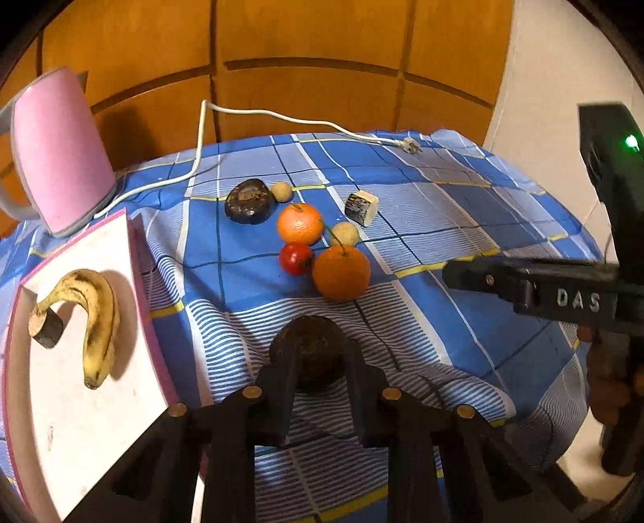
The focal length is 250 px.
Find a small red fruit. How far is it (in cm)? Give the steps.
Pixel: (296, 258)
Opposite edges: (289, 274), (300, 243)
Apparent span = √((300 - 289)² + (274 - 243)²) = 33 px
True span ≈ 2.5 cm
Depth = focal length × true span / apparent span = 250 × 2.5 / 33 = 18.9 cm
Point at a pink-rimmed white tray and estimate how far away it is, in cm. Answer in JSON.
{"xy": [131, 250], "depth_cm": 15.4}
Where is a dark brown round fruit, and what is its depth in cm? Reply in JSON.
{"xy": [311, 346], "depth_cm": 12.4}
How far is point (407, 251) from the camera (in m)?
0.223
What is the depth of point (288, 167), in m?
0.317
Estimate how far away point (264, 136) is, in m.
0.384
